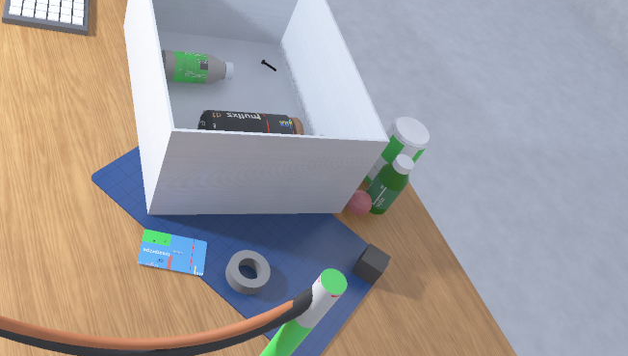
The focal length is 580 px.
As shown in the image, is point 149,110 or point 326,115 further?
point 326,115

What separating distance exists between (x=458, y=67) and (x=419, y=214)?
171.4 centimetres

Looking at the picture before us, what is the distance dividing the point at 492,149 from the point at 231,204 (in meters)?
1.652

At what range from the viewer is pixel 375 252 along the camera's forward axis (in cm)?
85.0

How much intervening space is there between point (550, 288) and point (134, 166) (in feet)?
4.955

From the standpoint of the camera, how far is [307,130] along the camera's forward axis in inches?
39.80

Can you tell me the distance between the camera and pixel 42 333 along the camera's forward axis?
378 mm

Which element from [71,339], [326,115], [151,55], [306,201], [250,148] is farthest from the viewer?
[326,115]

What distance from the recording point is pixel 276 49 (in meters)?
1.124

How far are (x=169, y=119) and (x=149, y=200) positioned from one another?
0.147 metres

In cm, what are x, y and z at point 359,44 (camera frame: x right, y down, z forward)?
(18.4, -53.8, 238.0)

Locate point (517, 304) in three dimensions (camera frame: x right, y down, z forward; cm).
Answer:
(61.4, 38.1, 179.6)

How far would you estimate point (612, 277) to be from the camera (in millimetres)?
2043

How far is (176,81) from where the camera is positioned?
955mm

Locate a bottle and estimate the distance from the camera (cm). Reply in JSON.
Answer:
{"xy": [195, 68], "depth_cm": 94.2}

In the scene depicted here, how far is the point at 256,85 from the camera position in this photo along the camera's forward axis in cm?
103.6

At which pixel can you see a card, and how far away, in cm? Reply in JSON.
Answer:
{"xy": [172, 252], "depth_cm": 76.4}

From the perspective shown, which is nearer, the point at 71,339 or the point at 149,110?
the point at 71,339

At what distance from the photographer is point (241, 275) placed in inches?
29.94
